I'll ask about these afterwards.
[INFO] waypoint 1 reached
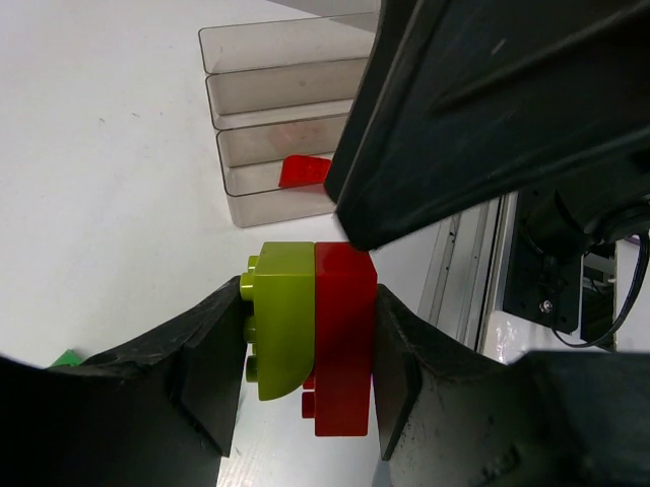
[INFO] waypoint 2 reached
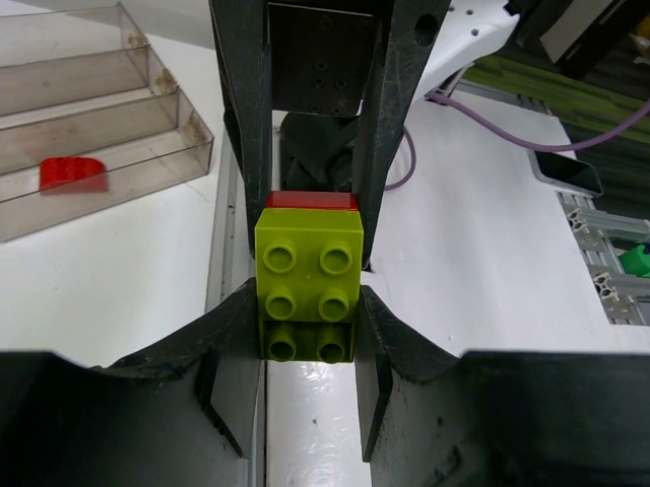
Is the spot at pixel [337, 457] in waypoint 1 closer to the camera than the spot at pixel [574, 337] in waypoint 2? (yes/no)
Yes.
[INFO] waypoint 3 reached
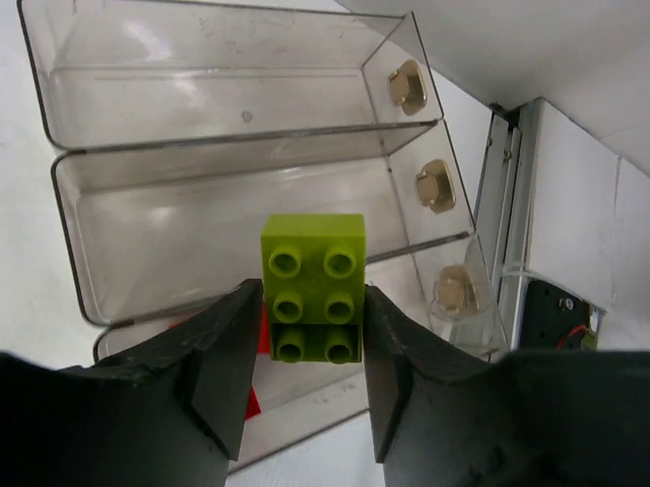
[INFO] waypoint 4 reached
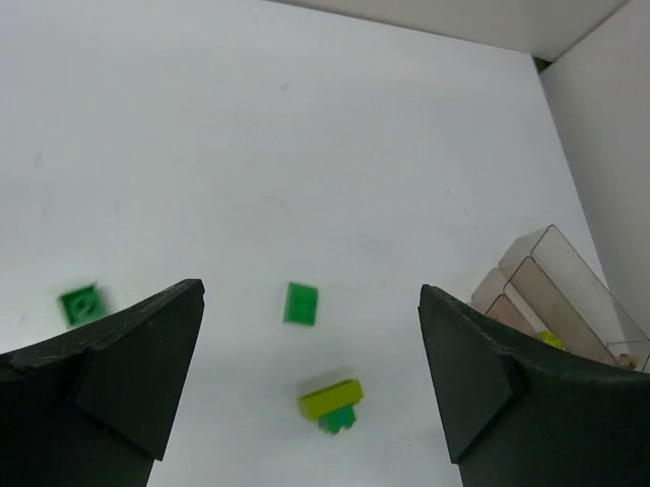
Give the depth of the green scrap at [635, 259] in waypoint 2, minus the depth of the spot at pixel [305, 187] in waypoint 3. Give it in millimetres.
372 mm.
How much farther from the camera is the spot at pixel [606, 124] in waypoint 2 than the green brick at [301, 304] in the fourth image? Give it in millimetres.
2271 mm.
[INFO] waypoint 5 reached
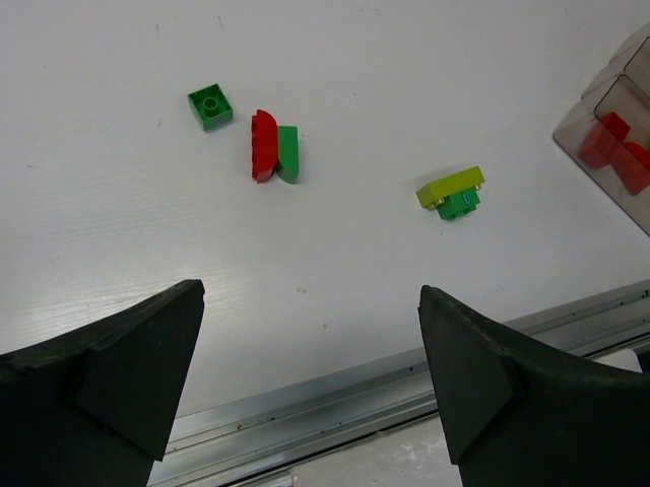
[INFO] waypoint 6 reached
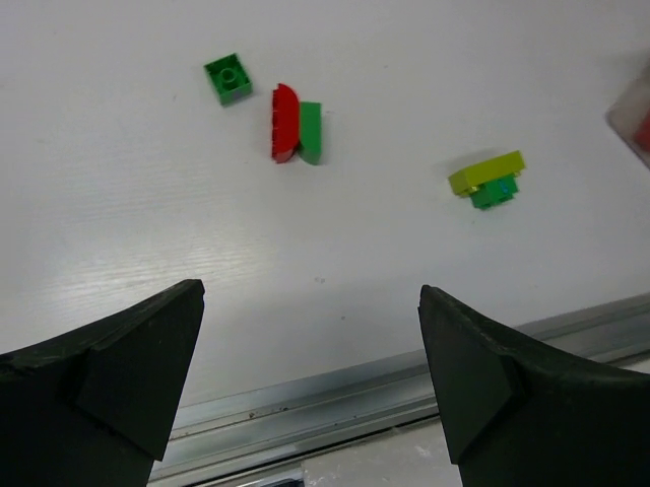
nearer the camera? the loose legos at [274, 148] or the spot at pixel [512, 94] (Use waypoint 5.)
The loose legos at [274, 148].
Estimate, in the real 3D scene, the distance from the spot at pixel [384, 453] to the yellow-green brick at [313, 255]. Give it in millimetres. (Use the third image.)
Around 56 mm.
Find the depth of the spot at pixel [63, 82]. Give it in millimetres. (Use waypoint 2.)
Around 449 mm.
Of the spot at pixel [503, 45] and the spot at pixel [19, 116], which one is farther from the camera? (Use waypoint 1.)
The spot at pixel [19, 116].
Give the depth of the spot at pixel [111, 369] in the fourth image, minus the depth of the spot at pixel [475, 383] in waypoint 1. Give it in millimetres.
45 mm.
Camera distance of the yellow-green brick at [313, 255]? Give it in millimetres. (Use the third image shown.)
Around 119 mm.
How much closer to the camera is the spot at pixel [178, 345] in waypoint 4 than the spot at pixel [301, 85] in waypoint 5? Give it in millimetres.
296 mm.
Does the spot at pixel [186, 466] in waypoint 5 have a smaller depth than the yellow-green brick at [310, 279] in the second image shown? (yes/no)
No.
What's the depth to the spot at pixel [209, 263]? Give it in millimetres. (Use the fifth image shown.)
Around 370 mm.
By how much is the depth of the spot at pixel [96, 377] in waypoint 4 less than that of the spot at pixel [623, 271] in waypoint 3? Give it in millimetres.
357 mm.
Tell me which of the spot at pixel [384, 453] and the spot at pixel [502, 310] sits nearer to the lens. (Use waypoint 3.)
The spot at pixel [384, 453].
